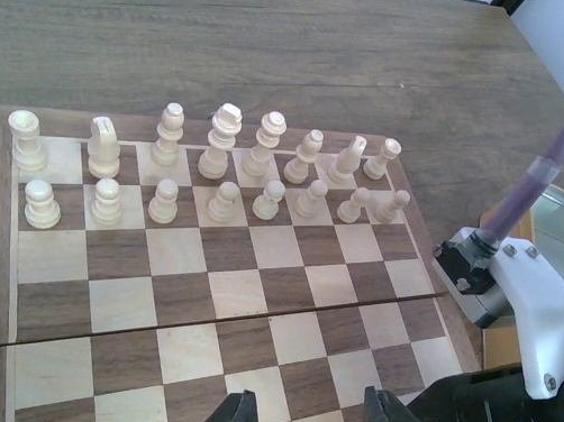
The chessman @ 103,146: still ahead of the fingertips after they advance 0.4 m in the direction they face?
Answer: no
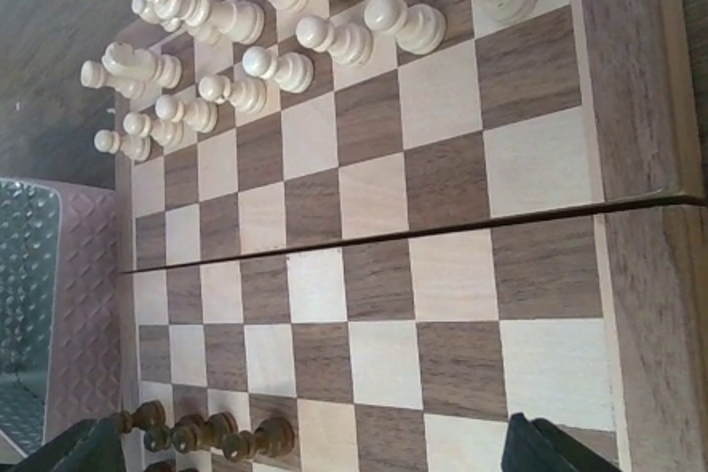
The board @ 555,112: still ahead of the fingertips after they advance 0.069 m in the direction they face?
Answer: yes
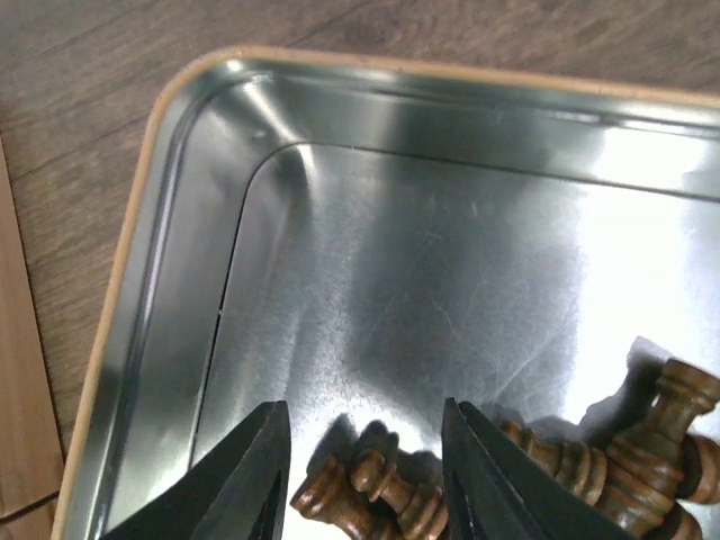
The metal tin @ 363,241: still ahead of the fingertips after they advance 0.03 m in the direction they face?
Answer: yes
